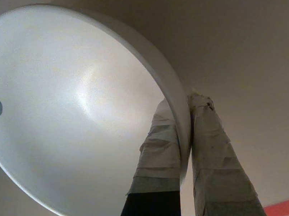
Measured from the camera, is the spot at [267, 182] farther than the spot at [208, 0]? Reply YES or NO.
NO

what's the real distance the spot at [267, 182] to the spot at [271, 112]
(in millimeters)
49mm

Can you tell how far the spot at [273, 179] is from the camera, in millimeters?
147mm

